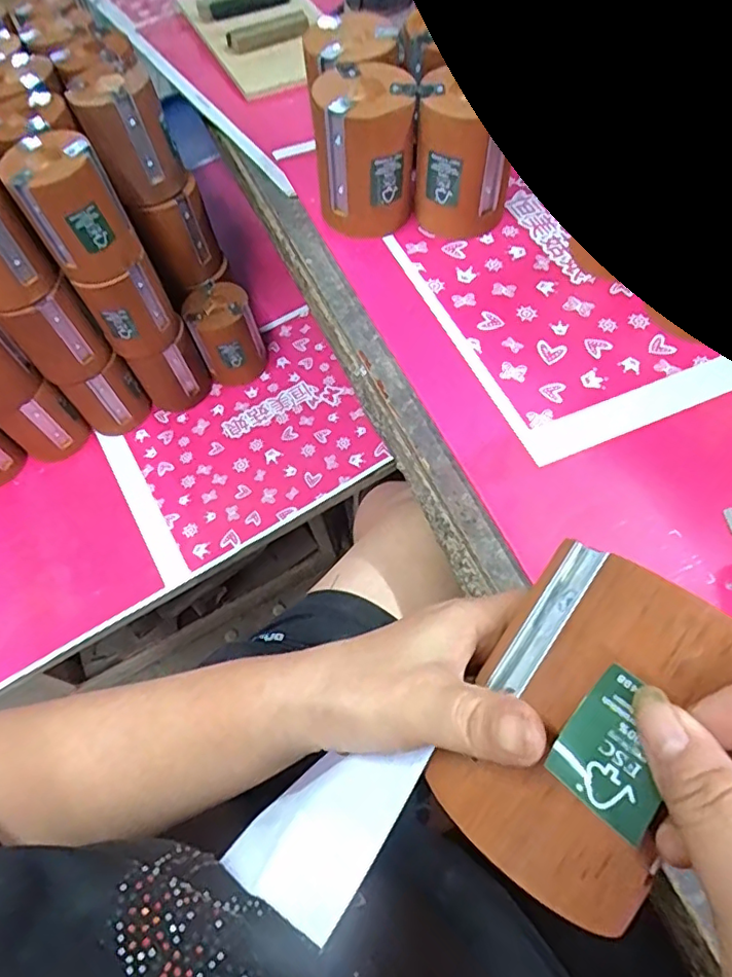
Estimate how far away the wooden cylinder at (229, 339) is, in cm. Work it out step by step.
Endpoints: (204, 285), (251, 382)
Actual size ≈ 13.4 cm
Size in the image = sqrt((251 - 204)^2 + (382 - 285)^2) = 108 px
Focal length ≈ 580 px
Distance = focal length * actual size / size in the image = 580 * 13.4 / 108 = 72.0 cm
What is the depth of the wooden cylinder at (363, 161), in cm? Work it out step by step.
Endpoints: (362, 63), (362, 238)
Actual size ≈ 14.6 cm
Size in the image = 238 - 63 = 175 px
Distance = focal length * actual size / size in the image = 580 * 14.6 / 175 = 48.4 cm
